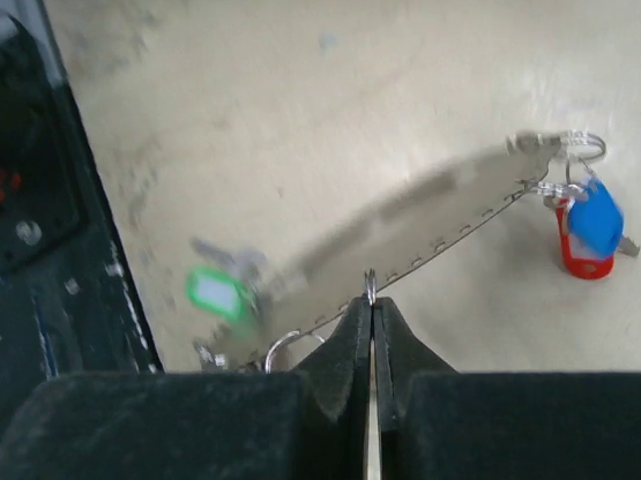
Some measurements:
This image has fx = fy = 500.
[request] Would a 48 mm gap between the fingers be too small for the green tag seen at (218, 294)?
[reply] No
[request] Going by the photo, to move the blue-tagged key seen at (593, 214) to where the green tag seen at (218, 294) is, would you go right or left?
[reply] Left
